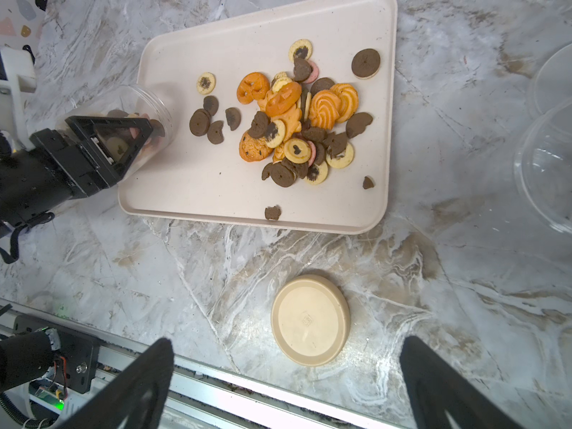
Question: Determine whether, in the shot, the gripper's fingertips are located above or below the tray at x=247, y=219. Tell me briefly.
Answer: In the shot, the gripper's fingertips are below the tray at x=247, y=219.

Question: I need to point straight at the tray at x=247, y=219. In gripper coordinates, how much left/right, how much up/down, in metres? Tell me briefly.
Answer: Move 0.053 m left and 0.053 m down.

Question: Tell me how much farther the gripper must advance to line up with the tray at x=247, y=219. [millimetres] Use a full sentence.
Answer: The approach depth from the fingertips to the tray at x=247, y=219 is about 203 mm.

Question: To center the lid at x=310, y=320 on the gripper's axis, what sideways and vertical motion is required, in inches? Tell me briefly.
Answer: Shift 0.9 in right and 4.5 in down.

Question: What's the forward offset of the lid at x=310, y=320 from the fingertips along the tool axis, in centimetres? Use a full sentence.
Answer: The forward offset of the lid at x=310, y=320 from the gripper's fingertips along the gripper's axis is 11.3 cm.

